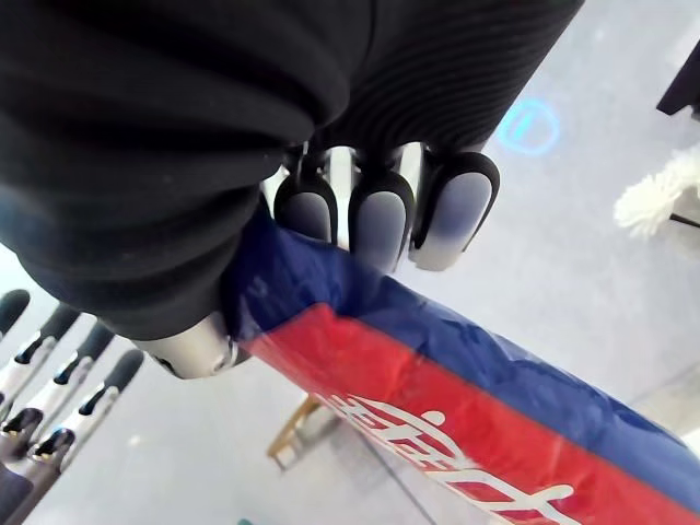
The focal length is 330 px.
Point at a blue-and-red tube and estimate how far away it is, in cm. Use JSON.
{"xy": [459, 416], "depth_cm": 7.3}
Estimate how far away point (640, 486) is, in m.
0.066
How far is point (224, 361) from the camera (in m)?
0.089
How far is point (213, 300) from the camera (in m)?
0.074
